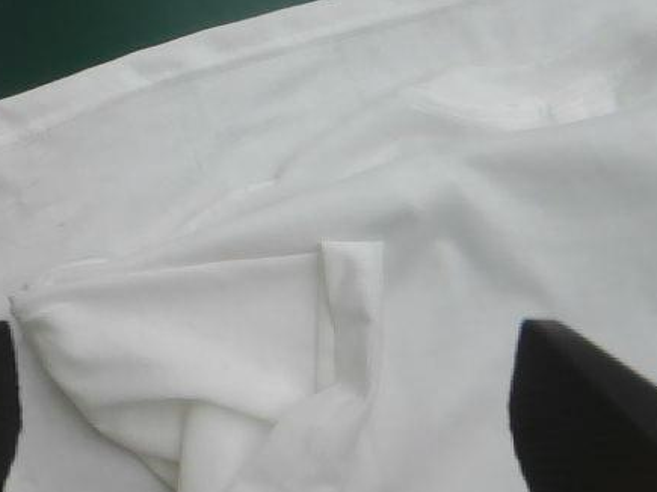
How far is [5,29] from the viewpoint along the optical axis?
1.096ft

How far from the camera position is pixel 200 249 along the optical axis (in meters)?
0.321

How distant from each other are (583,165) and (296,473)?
7.29 inches

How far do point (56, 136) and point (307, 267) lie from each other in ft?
0.419

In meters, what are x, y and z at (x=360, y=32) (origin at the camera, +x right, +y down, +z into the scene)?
(0.015, -0.102, 0.350)

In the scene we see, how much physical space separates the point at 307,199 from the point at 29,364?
0.449 ft

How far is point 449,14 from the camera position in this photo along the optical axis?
0.356 metres

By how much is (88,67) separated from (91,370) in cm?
13.9

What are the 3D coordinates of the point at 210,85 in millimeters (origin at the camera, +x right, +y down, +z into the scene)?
(-55, -75, 340)

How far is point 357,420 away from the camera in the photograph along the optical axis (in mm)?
323

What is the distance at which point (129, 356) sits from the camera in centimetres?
30.3

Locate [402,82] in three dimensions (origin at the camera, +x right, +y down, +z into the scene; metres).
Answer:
(0.035, -0.077, 0.348)

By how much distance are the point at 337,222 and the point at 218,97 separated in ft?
0.264

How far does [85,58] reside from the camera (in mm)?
335

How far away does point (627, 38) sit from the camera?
36.1 cm

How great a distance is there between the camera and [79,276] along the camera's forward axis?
0.307 metres

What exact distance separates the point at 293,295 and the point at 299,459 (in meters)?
0.067

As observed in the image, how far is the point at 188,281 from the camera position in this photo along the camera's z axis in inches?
12.51
